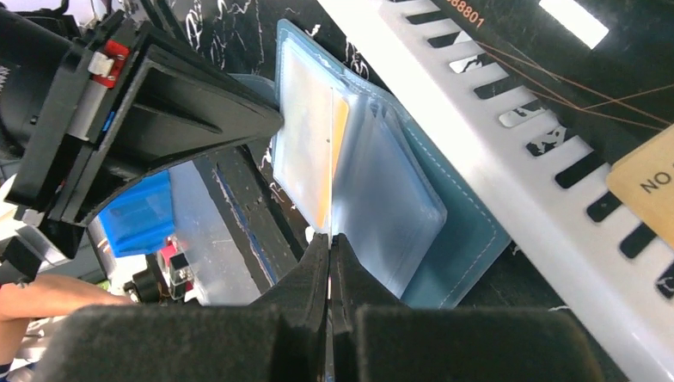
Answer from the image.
[request] Tell me how far it is between point (432, 7) and point (610, 256). [cm]
[reply] 8.0 cm
[request] Point (267, 129) is how far from point (628, 145) (cm)?
[reply] 16.8 cm
[request] Point (49, 325) — depth (cm)?
[reply] 85.7 cm
[request] From where this photo was taken, how far away is point (311, 35) (cm)?
[reply] 18.4 cm
